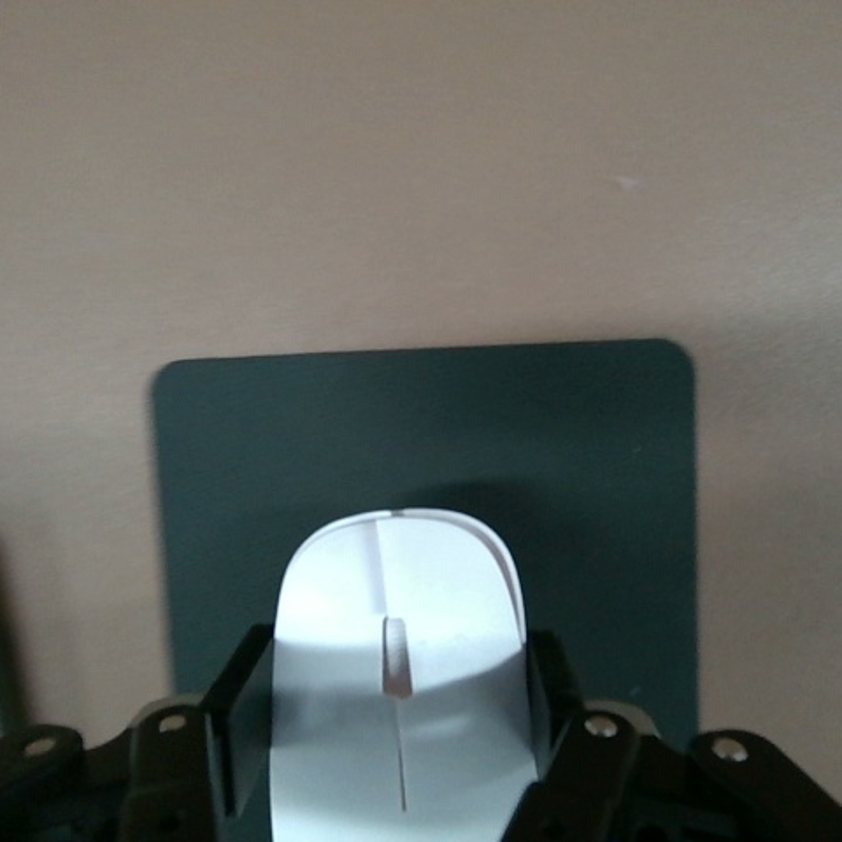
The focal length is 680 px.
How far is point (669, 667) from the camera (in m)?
0.208
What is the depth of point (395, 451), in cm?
20.3
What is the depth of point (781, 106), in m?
0.199
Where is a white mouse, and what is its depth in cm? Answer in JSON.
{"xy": [399, 656], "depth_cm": 13.9}
